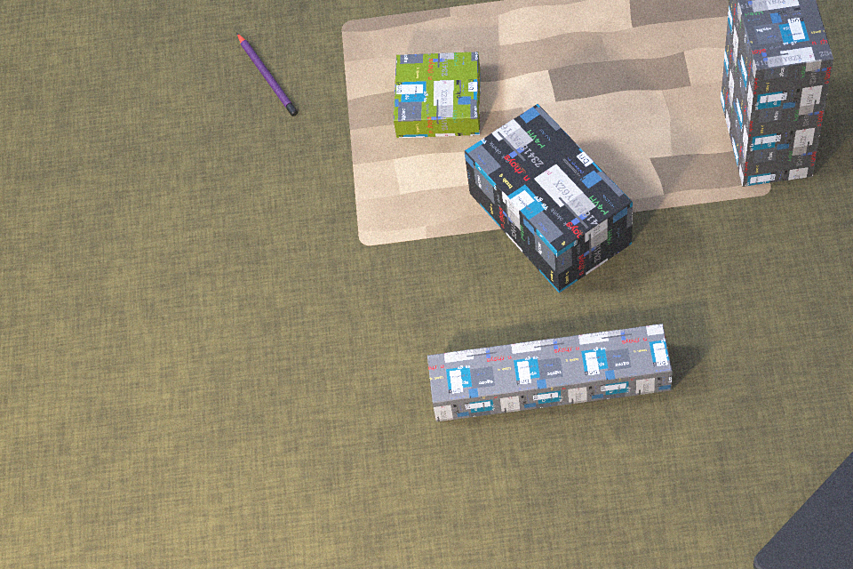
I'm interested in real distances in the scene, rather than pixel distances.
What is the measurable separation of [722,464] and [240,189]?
49.5cm

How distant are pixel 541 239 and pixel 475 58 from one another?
22.5 centimetres

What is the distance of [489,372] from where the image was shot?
1.384 m

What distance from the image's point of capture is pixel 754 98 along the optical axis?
4.531 ft

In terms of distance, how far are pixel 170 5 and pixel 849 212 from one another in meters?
0.672

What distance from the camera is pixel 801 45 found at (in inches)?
53.41

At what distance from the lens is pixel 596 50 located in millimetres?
1582

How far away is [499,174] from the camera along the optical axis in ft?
4.728

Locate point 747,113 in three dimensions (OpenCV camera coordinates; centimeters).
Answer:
(26.4, -14.1, 141.3)

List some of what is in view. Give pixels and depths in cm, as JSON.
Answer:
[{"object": "box", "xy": [550, 372], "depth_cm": 137.9}]

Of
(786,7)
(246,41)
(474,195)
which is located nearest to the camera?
(786,7)

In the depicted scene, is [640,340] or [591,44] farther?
[591,44]

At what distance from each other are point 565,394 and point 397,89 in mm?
338

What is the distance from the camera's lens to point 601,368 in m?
1.376

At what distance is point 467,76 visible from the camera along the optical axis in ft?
5.071

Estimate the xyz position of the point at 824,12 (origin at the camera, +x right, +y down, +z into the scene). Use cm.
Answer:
(36.6, -25.0, 158.0)

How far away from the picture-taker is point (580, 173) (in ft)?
4.705

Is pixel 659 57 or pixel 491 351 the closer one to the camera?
pixel 491 351
